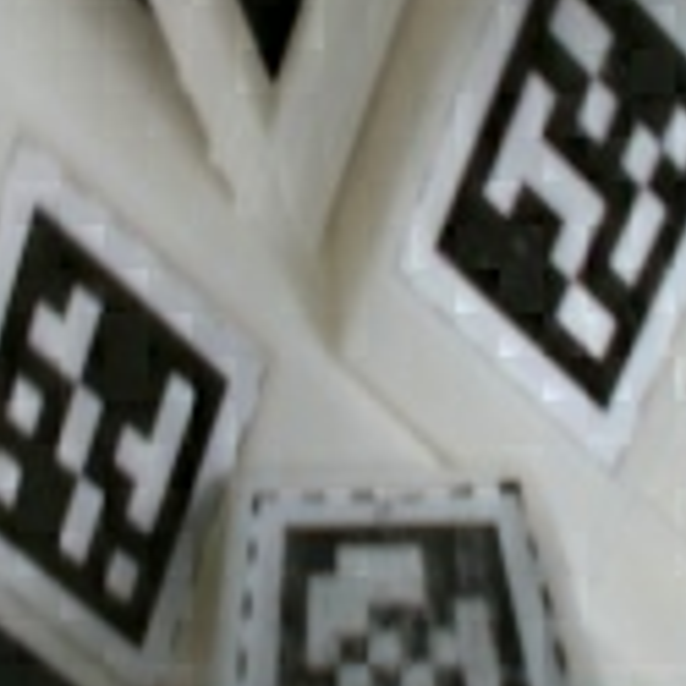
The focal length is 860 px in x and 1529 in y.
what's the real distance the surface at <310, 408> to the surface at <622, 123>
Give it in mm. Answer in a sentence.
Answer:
Taking depth into account, the surface at <310, 408> and the surface at <622, 123> are 32 millimeters apart.
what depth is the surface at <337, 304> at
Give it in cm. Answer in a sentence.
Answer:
The z-distance from the camera to the surface at <337, 304> is 8.3 centimeters.
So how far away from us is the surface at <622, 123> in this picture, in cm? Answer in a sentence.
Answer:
The surface at <622, 123> sits 7.8 centimeters from the camera.
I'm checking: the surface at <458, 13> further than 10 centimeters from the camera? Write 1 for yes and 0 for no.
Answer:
0
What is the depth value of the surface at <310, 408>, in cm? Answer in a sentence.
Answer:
In camera coordinates, the surface at <310, 408> has a depth of 8.3 centimeters.
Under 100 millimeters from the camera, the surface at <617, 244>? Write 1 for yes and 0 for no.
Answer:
1
